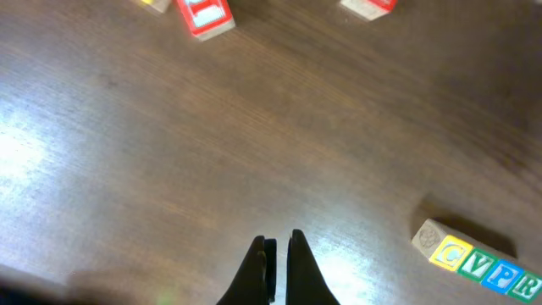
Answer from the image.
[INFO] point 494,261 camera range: 249 millimeters.
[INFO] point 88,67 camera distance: 213 millimeters.
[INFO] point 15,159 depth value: 229 millimeters.
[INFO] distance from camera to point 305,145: 240 millimeters.
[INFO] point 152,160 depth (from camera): 236 millimeters.
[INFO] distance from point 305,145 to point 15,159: 246 millimeters.
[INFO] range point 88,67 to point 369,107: 229 millimeters.
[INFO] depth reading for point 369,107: 234 millimeters.
